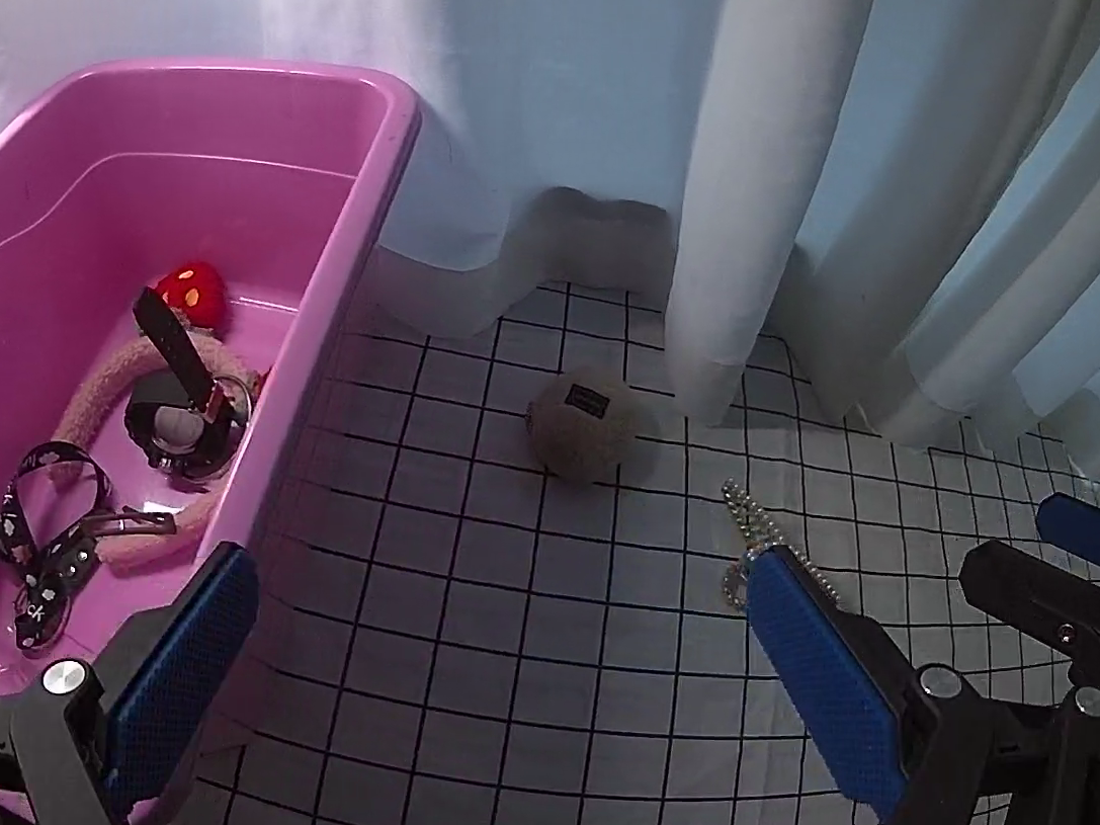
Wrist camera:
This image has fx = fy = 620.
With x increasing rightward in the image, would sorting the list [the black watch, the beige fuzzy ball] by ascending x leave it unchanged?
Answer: Yes.
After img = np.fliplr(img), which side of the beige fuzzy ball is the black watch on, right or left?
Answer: Right.
